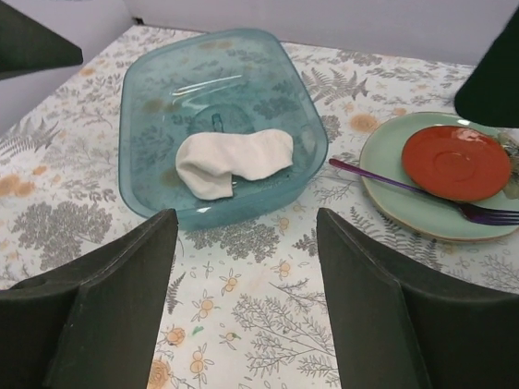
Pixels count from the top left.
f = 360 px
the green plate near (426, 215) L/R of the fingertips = right
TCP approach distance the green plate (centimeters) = 14.2
